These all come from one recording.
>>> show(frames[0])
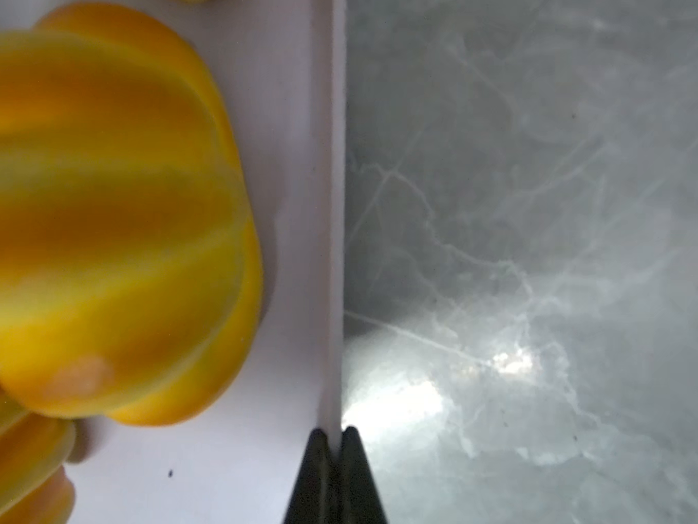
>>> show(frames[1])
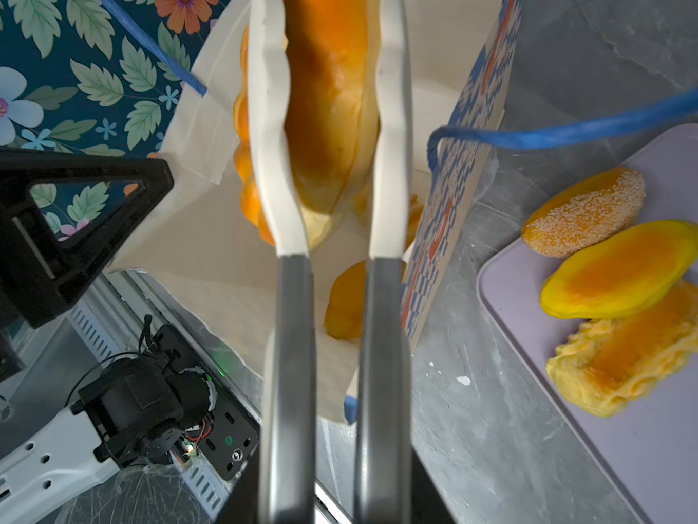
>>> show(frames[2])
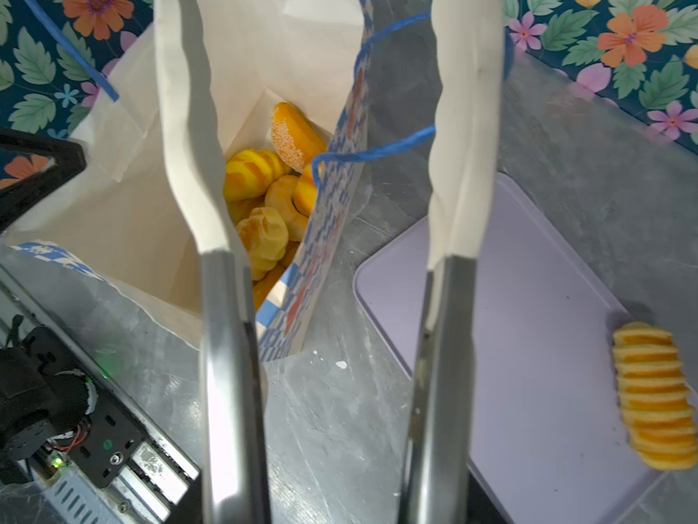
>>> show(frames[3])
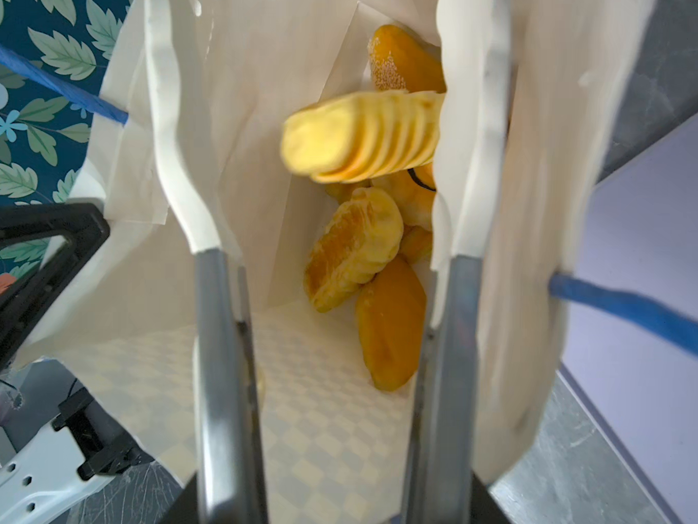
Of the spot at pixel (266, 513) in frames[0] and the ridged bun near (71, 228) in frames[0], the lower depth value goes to the ridged bun near (71, 228) in frames[0].
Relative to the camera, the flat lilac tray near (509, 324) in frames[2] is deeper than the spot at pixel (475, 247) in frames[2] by 38.6 cm.
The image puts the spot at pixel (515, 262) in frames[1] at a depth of 38.2 cm.
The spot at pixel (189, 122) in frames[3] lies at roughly 7.6 cm from the camera.
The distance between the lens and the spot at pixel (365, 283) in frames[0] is 11.6 cm.
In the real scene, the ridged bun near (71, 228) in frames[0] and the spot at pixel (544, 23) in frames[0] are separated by 12.5 cm, point to point.
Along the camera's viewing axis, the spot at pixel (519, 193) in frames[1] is 39.1 cm out.
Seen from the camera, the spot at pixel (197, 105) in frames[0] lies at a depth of 8.0 cm.
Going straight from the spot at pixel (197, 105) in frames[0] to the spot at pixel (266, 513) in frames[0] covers 13.1 cm.
